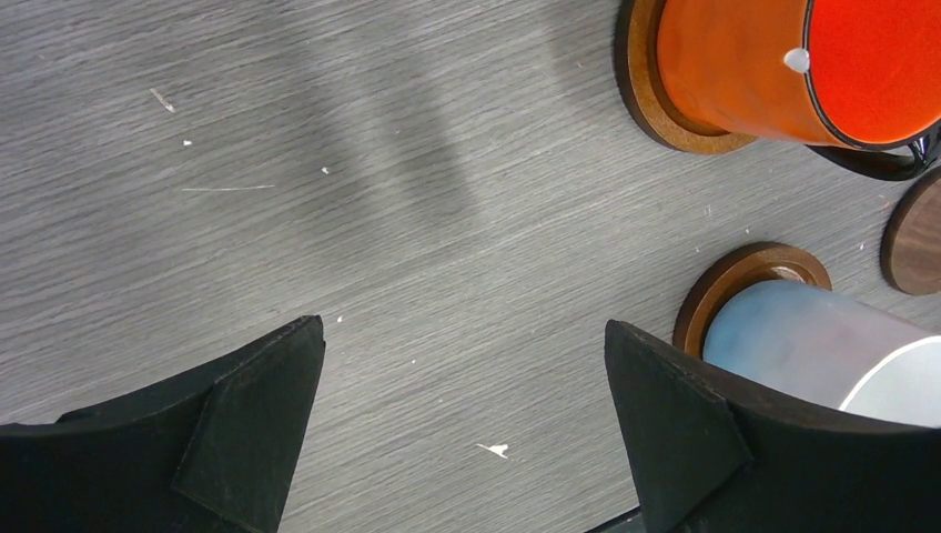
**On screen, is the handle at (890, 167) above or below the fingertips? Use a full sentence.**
The handle at (890, 167) appears above the fingertips in the frame.

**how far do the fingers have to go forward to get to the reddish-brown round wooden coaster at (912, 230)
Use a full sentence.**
Projected onto the approach axis, the distance from the fingertips to the reddish-brown round wooden coaster at (912, 230) comes to 13 cm.

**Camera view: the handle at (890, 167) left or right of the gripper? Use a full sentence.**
The handle at (890, 167) is positioned to the gripper's right.

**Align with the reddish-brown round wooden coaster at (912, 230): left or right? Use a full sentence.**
Aligning the TCP with the reddish-brown round wooden coaster at (912, 230) requires a shift to the right.

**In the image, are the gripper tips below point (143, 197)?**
Yes.

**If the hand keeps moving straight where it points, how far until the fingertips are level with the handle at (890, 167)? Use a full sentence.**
Only counting the approach direction, the handle at (890, 167) is forward of the fingertip plane by 9 cm.

